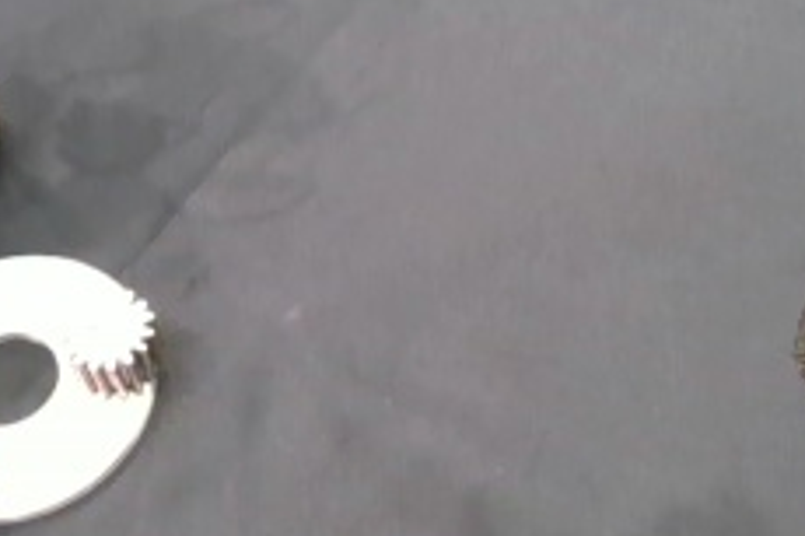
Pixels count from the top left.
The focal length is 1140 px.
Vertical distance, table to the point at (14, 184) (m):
0.000
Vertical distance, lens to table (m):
0.447
